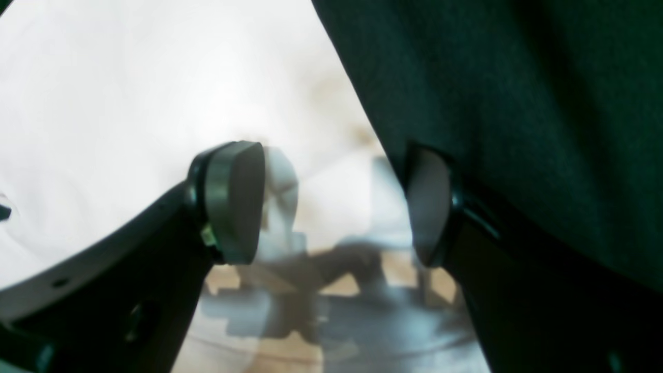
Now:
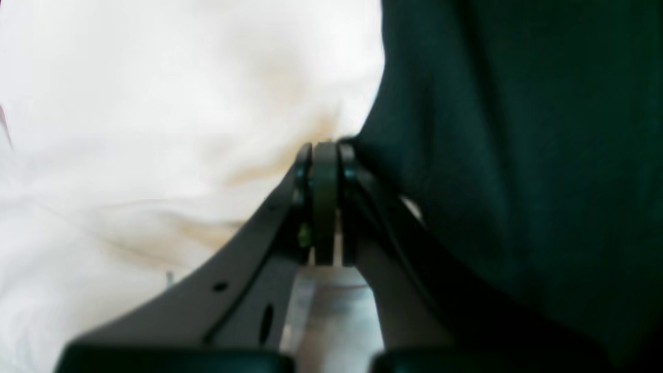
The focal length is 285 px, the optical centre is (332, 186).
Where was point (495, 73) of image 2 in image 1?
[565, 74]
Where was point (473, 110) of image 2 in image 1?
[538, 122]
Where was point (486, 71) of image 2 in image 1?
[551, 73]
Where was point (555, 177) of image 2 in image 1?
out of view
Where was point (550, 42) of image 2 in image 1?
[637, 26]
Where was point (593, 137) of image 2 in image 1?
out of view
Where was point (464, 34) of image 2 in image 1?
[517, 32]
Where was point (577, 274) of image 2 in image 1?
out of view
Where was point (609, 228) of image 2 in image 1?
out of view
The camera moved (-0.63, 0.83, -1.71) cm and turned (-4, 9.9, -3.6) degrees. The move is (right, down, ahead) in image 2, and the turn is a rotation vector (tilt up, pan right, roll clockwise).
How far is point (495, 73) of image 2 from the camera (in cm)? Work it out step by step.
Same point in image 1: (565, 74)
Lens distortion: small
Corrected for the turn = (565, 74) rotated by (4, -9.9, 3.6) degrees = (503, 77)
Parallax in x = 503 - 495 = 8 px, too small to triangulate
Estimated depth ≈ 12.6 cm
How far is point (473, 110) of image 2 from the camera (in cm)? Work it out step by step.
Same point in image 1: (538, 122)
Lens distortion: small
Corrected for the turn = (538, 122) rotated by (4, -9.9, 3.6) degrees = (477, 119)
Parallax in y = 119 - 110 = 9 px, too small to triangulate
Estimated depth ≈ 12.9 cm
